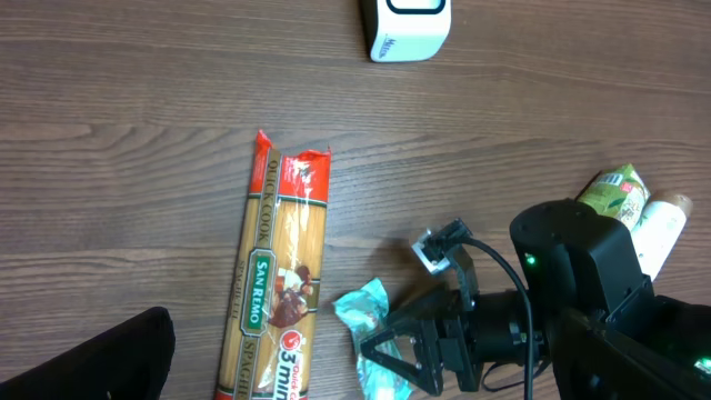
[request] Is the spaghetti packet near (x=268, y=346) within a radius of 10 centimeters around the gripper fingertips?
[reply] No.
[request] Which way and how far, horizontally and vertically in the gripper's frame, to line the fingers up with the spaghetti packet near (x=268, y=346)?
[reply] Left by 8.1 centimeters; down by 19.1 centimeters.
